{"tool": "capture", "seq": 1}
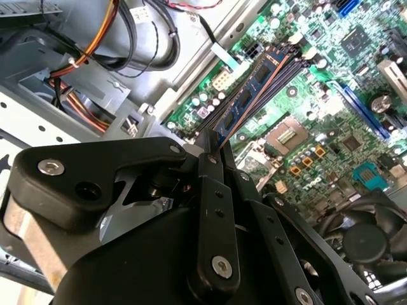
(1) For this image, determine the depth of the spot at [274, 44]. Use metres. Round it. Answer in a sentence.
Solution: The spot at [274, 44] sits 0.25 meters from the camera.
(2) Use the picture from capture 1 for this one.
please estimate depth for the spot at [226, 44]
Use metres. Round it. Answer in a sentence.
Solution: The spot at [226, 44] is at a depth of 0.26 meters.
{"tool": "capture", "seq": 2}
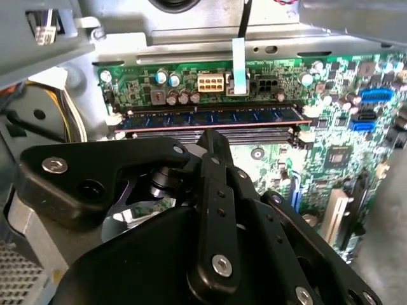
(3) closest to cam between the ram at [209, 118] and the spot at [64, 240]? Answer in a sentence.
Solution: For the ram at [209, 118] versus the spot at [64, 240], closer to the camera is the spot at [64, 240].
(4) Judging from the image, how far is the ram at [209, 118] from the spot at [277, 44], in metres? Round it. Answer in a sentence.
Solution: The segment joining the ram at [209, 118] and the spot at [277, 44] has a length of 0.08 meters.
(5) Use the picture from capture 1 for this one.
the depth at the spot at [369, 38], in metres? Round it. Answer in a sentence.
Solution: The spot at [369, 38] lies at roughly 0.24 meters from the camera.
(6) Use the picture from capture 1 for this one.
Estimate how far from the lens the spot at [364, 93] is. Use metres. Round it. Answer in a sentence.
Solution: The spot at [364, 93] has a depth from the camera of 0.27 meters.
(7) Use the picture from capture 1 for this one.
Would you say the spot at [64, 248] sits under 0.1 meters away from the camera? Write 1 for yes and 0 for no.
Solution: 1
